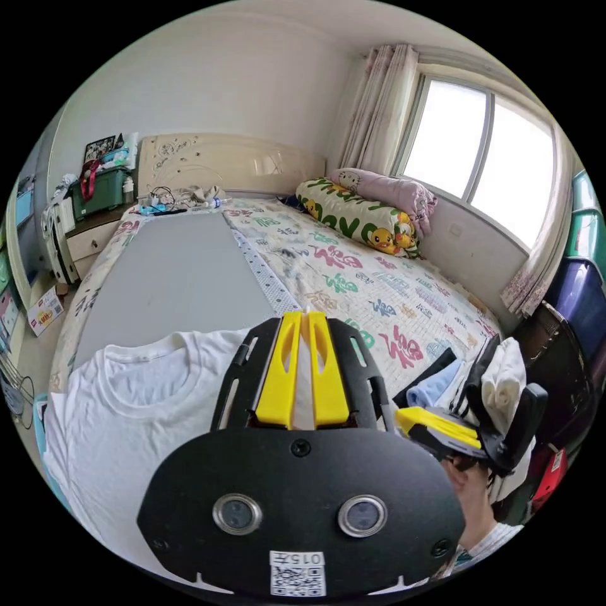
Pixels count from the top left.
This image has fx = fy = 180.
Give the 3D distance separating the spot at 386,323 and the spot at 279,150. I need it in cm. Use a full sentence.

A straight line from the spot at 386,323 to the spot at 279,150 would be 286.8 cm long.

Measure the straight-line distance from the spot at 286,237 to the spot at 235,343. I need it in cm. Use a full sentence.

Going straight from the spot at 286,237 to the spot at 235,343 covers 92.9 cm.

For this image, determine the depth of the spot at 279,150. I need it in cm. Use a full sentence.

The spot at 279,150 lies at roughly 200.6 cm from the camera.

